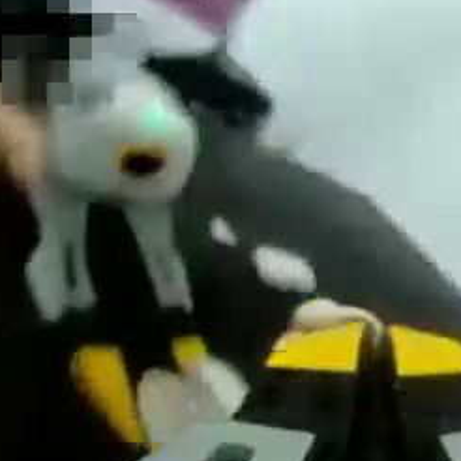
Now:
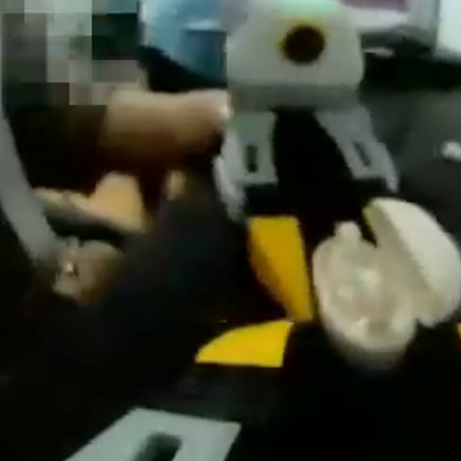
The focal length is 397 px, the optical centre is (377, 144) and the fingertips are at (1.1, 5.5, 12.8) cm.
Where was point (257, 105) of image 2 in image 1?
[76, 197]
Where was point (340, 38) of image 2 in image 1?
[177, 159]
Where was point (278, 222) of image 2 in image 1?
[103, 352]
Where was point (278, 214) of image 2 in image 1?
[102, 343]
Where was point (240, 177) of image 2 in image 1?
[62, 294]
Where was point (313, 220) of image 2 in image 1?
[131, 351]
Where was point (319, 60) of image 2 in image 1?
[151, 176]
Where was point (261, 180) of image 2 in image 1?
[81, 301]
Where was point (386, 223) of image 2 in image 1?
[206, 387]
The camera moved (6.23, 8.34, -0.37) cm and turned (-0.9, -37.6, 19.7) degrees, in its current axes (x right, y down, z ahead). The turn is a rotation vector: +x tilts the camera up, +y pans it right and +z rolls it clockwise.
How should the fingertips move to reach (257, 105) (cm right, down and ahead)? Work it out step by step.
Match in image 1: (76, 197)
Lens distortion: too large to triangulate
Depth by eye ≈ 22.0 cm
Right of the camera ≈ -6.9 cm
Down from the camera ≈ -2.2 cm
Offset = (right, down, depth) − fingertips = (-6.9, -2.2, 22.0) − (1.1, 5.5, 12.8) = (-8.0, -7.7, 9.2) cm
Is that point where the fingertips would close? no
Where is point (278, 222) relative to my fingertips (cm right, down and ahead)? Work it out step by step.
Match in image 1: (103, 352)
Lens distortion: too large to triangulate
Depth by eye ≈ 16.2 cm
Right of the camera ≈ -4.2 cm
Down from the camera ≈ 3.3 cm
Offset = (right, down, depth) − fingertips = (-4.2, 3.3, 16.2) − (1.1, 5.5, 12.8) = (-5.3, -2.2, 3.4) cm
Is that point where the fingertips would close? no
